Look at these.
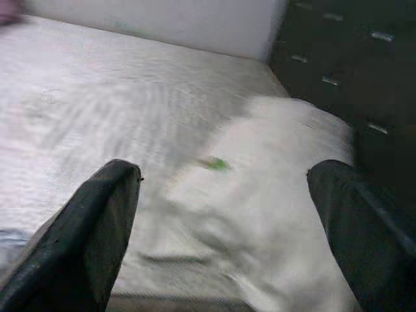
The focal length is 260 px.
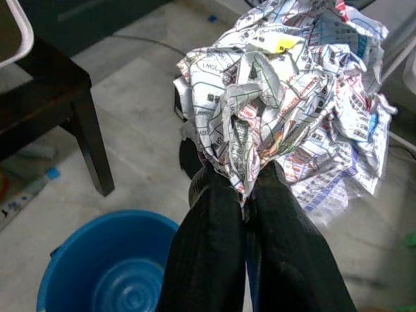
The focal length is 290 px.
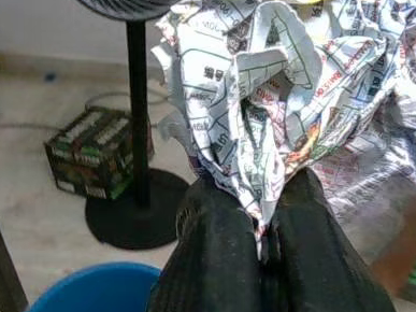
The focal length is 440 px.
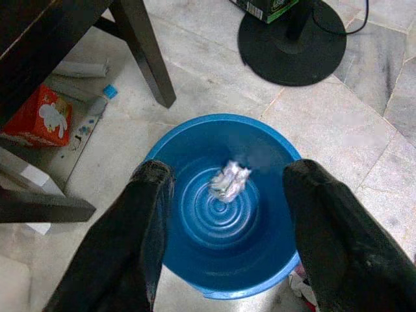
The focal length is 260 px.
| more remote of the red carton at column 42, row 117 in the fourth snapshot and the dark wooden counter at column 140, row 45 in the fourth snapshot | red carton |
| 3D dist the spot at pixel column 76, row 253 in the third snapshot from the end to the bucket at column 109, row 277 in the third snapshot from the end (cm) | 21 |
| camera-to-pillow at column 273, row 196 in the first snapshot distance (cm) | 44 |
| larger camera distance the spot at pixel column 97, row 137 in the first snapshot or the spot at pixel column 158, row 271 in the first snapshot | spot at pixel column 97, row 137 in the first snapshot |
